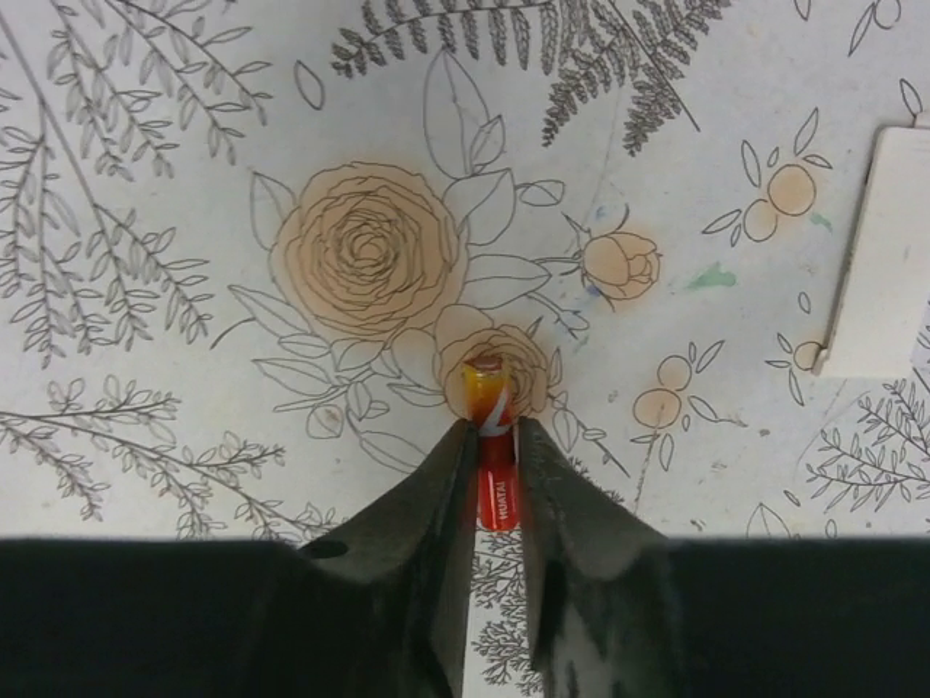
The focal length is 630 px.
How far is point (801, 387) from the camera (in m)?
0.165
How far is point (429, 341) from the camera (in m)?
0.146
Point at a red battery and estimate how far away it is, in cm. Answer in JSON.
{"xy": [494, 482], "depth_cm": 15.2}
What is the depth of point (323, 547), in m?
0.075
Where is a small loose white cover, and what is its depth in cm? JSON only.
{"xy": [895, 268], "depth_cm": 15.3}
